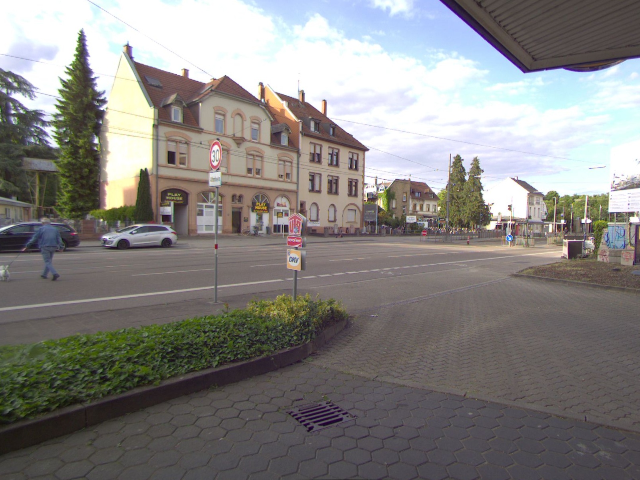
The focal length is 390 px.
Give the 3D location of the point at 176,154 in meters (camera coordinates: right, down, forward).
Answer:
(-12.31, -7.06, 34.93)

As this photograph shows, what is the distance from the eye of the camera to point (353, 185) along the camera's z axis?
2073 inches

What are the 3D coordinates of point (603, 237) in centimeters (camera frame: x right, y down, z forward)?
(1560, -14, 2068)

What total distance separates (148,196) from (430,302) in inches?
1175

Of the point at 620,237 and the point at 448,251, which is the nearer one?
the point at 620,237

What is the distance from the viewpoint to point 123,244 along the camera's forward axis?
24992 millimetres

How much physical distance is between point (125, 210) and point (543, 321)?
33469mm

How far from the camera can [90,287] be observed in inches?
403

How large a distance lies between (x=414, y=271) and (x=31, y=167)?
190ft

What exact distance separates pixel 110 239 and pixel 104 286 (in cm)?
1586

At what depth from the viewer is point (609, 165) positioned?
18172mm

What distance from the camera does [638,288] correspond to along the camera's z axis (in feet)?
29.6

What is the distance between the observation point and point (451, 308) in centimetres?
796

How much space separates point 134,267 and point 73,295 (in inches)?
180

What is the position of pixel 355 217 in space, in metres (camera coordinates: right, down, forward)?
(4.79, -2.88, 52.96)

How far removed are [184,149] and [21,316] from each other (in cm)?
3026

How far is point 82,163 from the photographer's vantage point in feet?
135

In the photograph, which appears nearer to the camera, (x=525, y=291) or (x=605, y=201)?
(x=525, y=291)

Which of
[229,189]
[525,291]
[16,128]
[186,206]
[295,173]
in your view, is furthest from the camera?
[16,128]

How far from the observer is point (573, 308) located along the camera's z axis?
24.6 ft

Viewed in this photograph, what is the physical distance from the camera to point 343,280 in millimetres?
12088

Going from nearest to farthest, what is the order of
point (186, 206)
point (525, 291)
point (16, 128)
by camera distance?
point (525, 291) < point (186, 206) < point (16, 128)

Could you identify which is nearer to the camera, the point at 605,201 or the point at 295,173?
the point at 605,201
